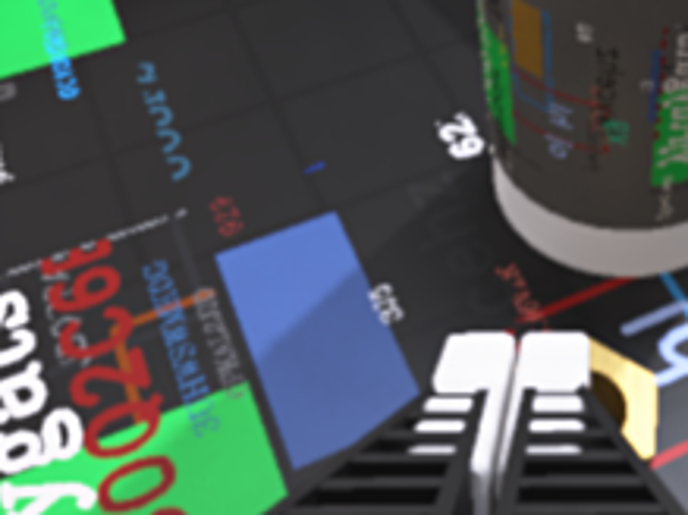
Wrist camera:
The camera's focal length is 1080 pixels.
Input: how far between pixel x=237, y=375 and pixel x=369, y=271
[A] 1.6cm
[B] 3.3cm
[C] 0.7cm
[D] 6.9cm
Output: B
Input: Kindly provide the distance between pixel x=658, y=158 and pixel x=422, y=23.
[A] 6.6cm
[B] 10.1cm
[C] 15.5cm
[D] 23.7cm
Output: B
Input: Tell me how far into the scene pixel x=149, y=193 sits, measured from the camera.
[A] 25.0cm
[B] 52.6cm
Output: A
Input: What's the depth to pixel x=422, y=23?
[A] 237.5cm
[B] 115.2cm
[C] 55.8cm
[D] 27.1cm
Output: D
